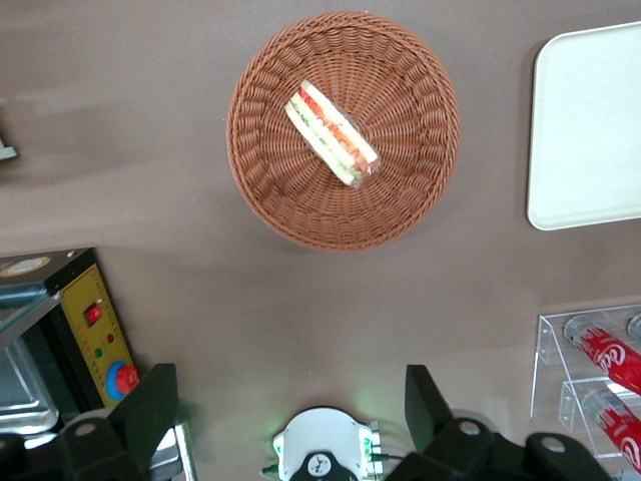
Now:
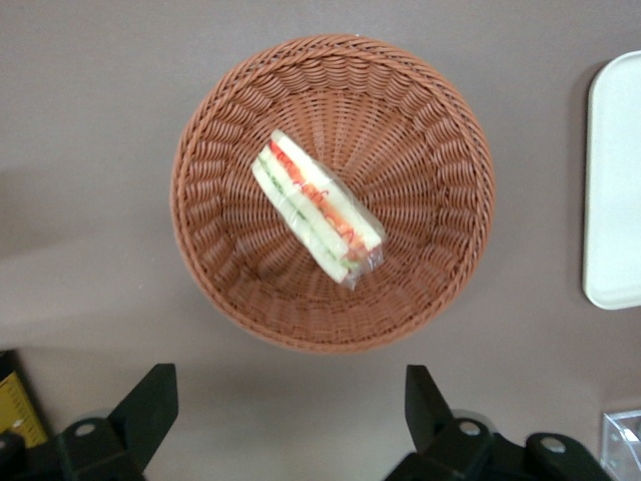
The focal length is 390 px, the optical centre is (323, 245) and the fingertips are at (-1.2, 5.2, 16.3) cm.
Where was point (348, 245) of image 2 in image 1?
[355, 159]
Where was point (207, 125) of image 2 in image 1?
[257, 74]
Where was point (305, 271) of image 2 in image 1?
[320, 190]
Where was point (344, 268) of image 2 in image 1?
[351, 175]
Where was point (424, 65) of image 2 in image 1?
[413, 36]
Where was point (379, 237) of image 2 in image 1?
[376, 155]
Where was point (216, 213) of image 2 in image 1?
[256, 143]
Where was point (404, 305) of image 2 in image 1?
[391, 217]
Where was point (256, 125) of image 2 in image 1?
[289, 77]
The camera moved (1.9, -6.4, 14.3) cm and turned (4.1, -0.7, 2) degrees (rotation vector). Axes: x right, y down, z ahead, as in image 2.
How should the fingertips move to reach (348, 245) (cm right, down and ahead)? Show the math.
Same point in image 1: (355, 159)
Lens distortion: small
Corrected for the turn = (355, 159) rotated by (-4.1, 0.7, -2) degrees = (357, 187)
Shift in y = 187 − 245 = -58 px
Pixels from centre = 187 − 245 = -58 px
Depth = (focal length × move down − pixels from centre × move ahead) / shift = (390 × (-6.4) − (-58) × 14.3) / (-58) = (-2496 − (-829.4)) / (-58) = -1666.6 / (-58) = 28.7 cm
Right of the camera = (x − centre x) × depth / focal length = (348 − 323) × 28.7 / 390 = 1.8 cm
Down from the camera = (y − centre y) × depth / focal length = (245 − 245) × 28.7 / 390 = 0.0 cm
Offset = (right, down, depth) − fingertips = (1.8, 0.0, 28.7) − (-1.2, 5.2, 16.3) = (3.0, -5.2, 12.4) cm
Would closing now pinch that exact spot? no
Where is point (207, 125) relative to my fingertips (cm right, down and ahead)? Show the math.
Same point in image 1: (257, 74)
Lens distortion: small
Corrected for the turn = (257, 74) rotated by (-4.1, 0.7, -2) degrees = (258, 109)
Shift in x = 258 − 207 = 51 px
Pixels from centre = 258 − 323 = -65 px
Depth = (focal length × move right − pixels from centre × move ahead) / shift = (390 × 1.9 − (-65) × 14.3) / 51 = (741 − (-929.5)) / 51 = 1670.5 / 51 = 32.8 cm
Right of the camera = (x − centre x) × depth / focal length = (207 − 323) × 32.8 / 390 = -9.8 cm
Down from the camera = (y − centre y) × depth / focal length = (125 − 245) × 32.8 / 390 = -10.1 cm
Offset = (right, down, depth) − fingertips = (-9.8, -10.1, 32.8) − (-1.2, 5.2, 16.3) = (-8.6, -15.3, 16.5) cm
Would closing now pinch that exact spot? no
